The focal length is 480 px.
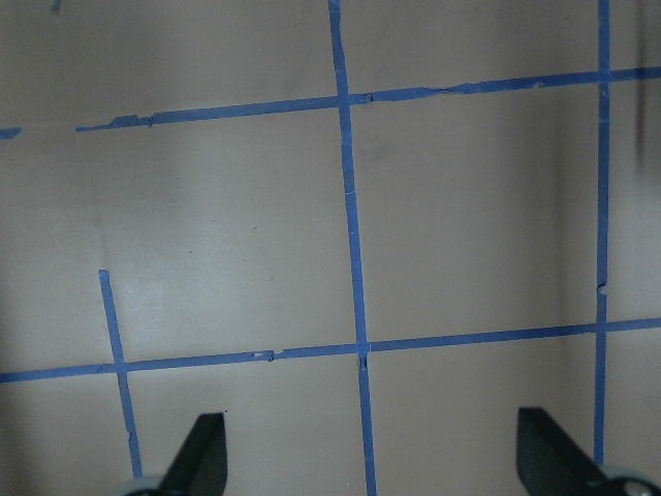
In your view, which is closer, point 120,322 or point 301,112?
point 301,112

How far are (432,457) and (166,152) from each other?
40.6 centimetres

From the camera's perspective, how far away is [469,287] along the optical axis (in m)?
0.470

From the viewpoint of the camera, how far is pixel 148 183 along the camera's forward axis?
0.449 m

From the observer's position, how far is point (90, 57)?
1.412ft

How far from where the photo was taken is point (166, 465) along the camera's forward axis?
0.502 meters

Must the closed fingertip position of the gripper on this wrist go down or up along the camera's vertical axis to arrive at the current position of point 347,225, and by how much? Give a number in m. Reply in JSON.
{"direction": "up", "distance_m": 0.080}

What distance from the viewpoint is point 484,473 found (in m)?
0.507

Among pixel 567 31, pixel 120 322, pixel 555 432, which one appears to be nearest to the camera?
pixel 555 432

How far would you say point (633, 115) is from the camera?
43.8 centimetres

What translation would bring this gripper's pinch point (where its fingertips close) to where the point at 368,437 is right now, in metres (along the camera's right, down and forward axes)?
(0.026, 0.138, 0.340)

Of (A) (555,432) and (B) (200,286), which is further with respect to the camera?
(B) (200,286)

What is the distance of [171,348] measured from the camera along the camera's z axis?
478 millimetres

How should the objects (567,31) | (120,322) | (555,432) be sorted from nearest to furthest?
(555,432), (567,31), (120,322)

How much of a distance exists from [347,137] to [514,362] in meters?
0.278

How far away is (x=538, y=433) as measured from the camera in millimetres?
130

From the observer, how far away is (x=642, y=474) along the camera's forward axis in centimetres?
50.4

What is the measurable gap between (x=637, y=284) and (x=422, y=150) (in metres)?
0.249

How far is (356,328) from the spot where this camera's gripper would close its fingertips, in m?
0.318

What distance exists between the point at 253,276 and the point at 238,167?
0.104 m

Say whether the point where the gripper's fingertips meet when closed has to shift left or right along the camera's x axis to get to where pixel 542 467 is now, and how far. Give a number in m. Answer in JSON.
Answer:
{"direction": "right", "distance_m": 0.044}

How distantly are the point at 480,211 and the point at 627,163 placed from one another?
0.142m

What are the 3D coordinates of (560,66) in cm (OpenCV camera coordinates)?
(20.5, -16.4, 43.1)

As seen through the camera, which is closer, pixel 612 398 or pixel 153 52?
pixel 153 52

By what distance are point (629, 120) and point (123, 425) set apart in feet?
1.885

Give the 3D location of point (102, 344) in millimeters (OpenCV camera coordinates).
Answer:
(-227, 95, 476)

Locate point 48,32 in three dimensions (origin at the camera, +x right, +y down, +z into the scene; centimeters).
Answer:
(-25.4, -19.4, 42.7)
